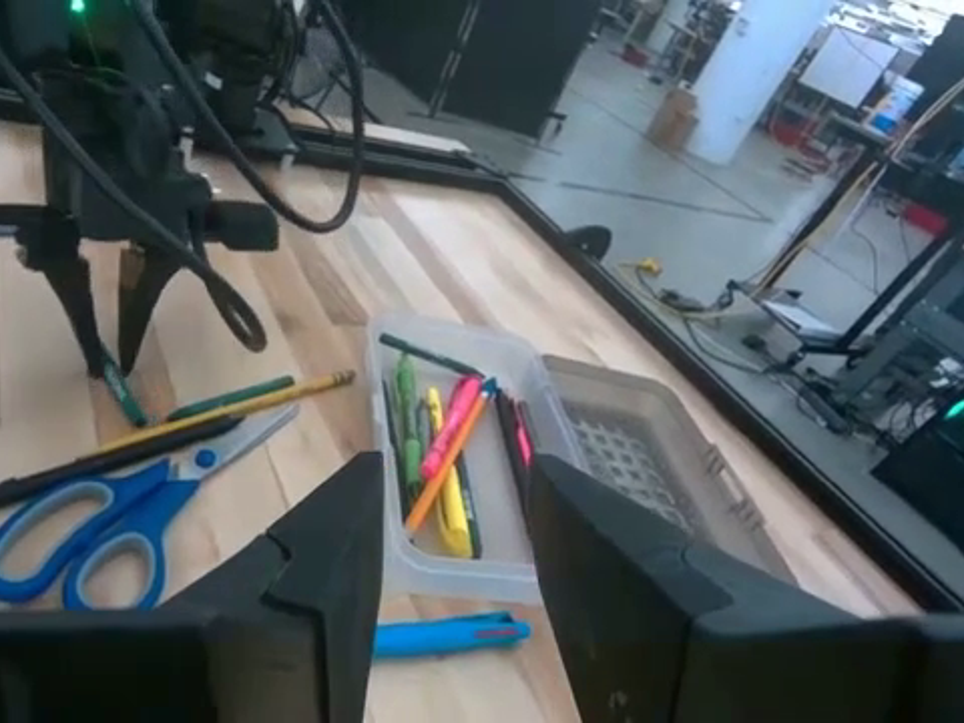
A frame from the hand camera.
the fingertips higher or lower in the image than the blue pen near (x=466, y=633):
Higher
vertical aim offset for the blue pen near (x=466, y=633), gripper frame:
Down by 179 mm
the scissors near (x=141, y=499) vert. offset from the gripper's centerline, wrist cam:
Down by 116 mm
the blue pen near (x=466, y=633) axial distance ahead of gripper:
156 mm
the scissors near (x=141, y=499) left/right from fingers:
Left by 134 mm
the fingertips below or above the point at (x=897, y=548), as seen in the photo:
Above
